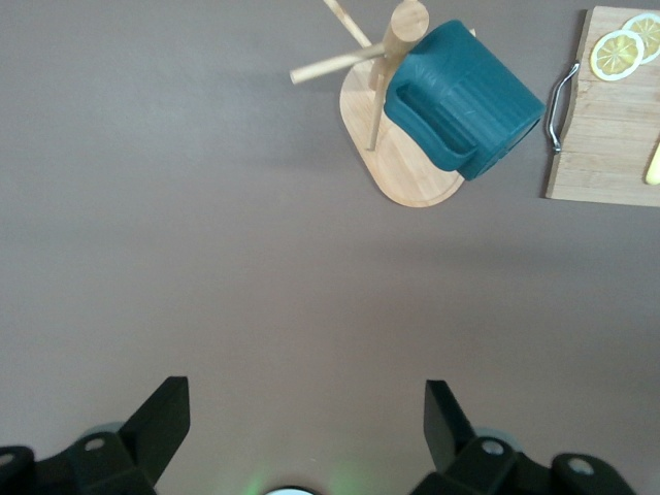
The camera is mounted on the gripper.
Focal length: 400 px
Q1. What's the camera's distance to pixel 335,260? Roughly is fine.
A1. about 602 millimetres

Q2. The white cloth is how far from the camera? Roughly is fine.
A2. no white cloth in this image

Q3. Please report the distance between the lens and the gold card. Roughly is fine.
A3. gold card not visible

